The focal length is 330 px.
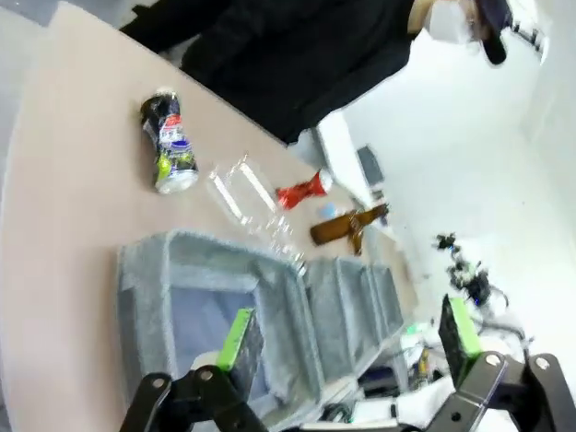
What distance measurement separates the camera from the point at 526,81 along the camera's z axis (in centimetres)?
241.7

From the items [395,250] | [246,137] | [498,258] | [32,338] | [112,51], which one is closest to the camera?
[32,338]

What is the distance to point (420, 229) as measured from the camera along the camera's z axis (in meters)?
3.33

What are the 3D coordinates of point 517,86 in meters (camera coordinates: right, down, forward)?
(2.162, -1.238, 2.464)

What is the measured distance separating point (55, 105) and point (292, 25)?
1.878ft

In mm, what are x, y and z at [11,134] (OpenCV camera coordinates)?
(-266, -79, 236)

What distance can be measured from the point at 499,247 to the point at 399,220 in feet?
3.72

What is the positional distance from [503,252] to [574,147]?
132.3cm

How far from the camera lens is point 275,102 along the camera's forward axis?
820 millimetres

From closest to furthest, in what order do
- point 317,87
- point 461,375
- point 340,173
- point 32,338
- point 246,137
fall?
point 461,375 → point 32,338 → point 246,137 → point 317,87 → point 340,173

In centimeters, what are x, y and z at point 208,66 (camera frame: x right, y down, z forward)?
(-19.3, -36.5, 74.7)

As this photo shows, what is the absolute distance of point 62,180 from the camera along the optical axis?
28.2 cm

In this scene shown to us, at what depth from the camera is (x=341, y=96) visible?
0.84 meters

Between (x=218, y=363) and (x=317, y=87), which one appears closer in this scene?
(x=218, y=363)

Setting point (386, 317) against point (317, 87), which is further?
point (386, 317)

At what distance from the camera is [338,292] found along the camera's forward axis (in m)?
0.55

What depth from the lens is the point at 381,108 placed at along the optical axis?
99.12 inches

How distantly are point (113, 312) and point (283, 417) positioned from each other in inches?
9.39

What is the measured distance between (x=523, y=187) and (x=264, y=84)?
330.9 centimetres

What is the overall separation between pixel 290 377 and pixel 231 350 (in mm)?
413

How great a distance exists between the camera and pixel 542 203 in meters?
2.80

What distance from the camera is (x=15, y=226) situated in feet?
0.73

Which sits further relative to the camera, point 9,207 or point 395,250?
point 395,250
